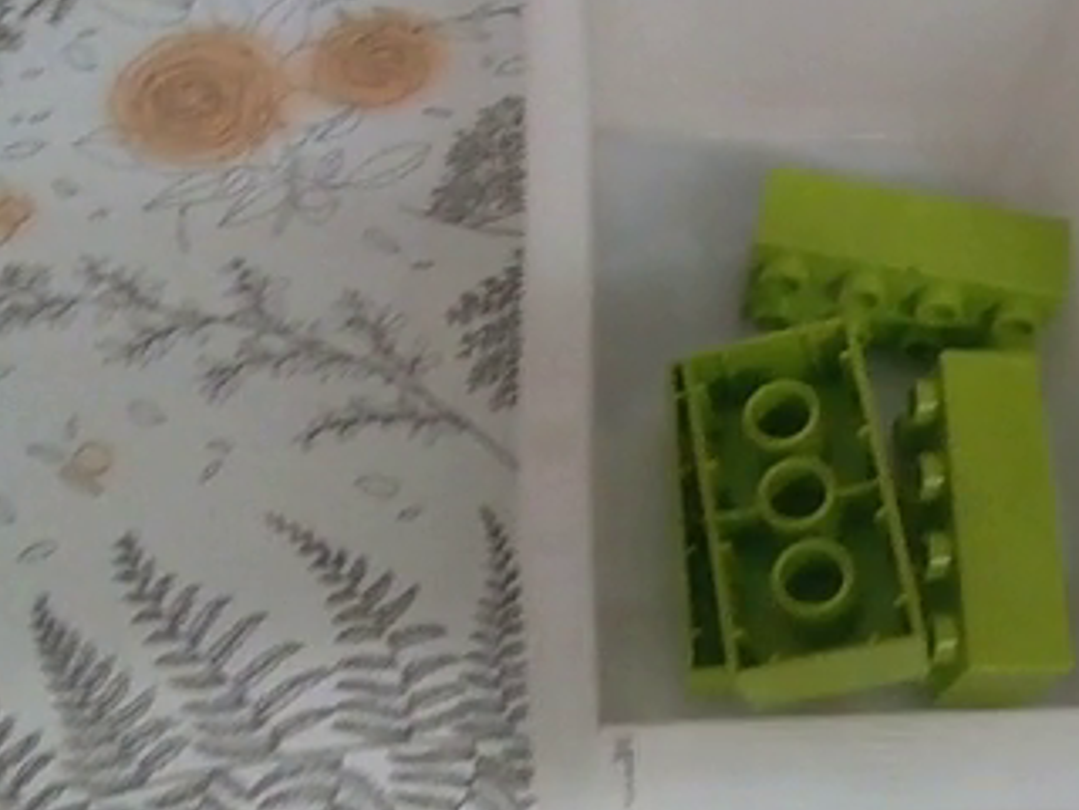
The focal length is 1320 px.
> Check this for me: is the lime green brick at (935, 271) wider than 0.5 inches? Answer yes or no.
Yes.
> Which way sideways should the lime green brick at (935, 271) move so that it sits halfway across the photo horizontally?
Left.
